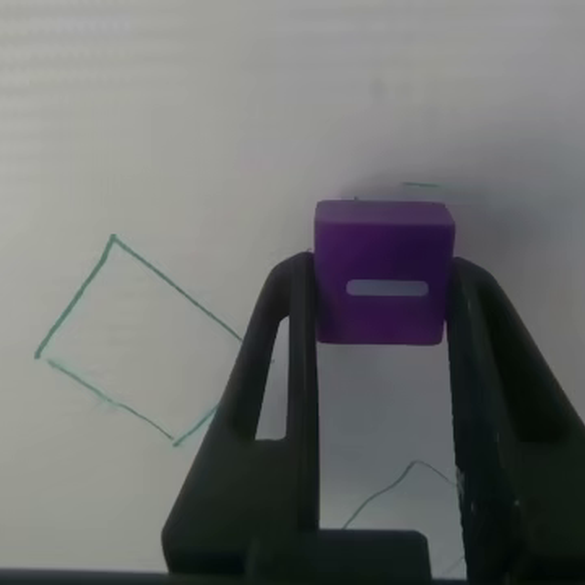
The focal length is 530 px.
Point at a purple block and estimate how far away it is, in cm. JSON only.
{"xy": [382, 238], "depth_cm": 11.0}
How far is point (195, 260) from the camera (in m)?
0.133
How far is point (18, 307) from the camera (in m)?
0.138
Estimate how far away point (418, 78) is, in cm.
11.4
